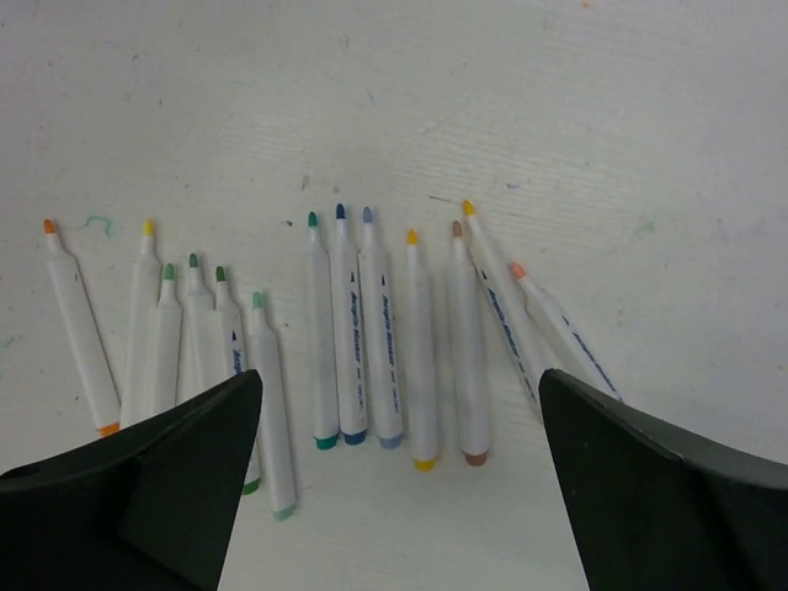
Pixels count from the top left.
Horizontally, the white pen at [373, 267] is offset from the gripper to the left.
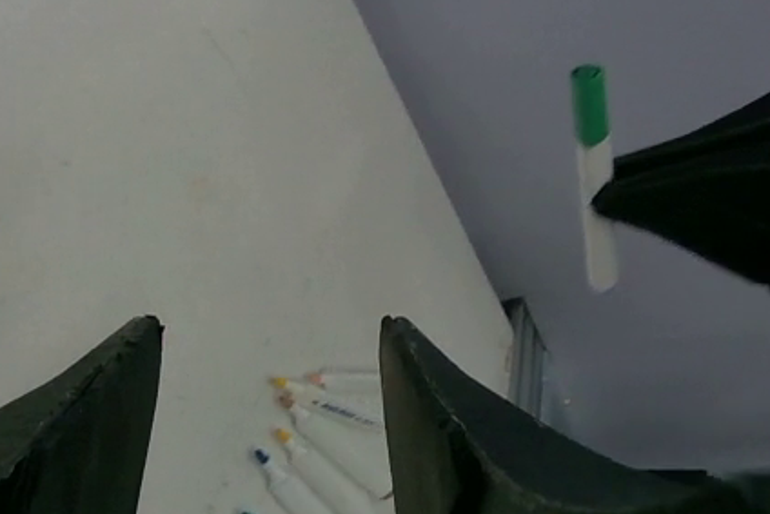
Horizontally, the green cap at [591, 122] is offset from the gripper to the right.
